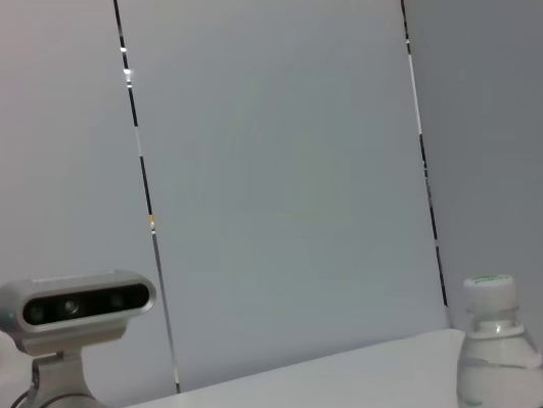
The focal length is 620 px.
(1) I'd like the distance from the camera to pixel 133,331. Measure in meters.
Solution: ~0.844 meters.
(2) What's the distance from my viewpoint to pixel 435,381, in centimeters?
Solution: ~72.2 centimeters.
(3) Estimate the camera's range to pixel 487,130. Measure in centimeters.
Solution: ~76.2 centimeters.
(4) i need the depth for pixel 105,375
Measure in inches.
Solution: ~33.0 inches.
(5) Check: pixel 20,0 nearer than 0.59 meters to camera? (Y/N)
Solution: N.
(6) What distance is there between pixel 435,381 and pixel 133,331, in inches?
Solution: ~15.6 inches.
